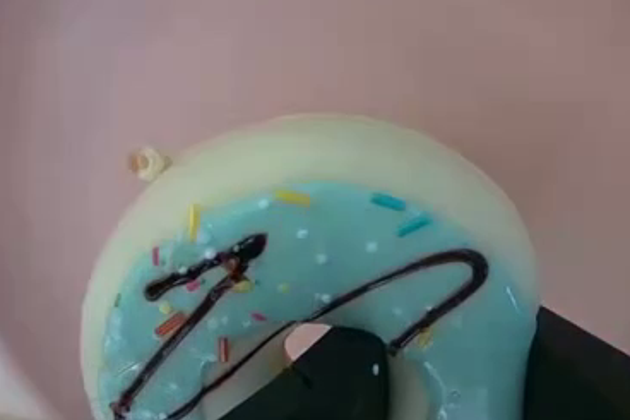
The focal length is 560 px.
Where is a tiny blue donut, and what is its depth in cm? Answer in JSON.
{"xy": [341, 244], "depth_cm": 7.8}
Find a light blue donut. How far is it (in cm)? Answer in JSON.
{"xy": [302, 242], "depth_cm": 7.8}
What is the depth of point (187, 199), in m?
0.080
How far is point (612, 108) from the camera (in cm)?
12.2
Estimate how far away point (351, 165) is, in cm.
8.0
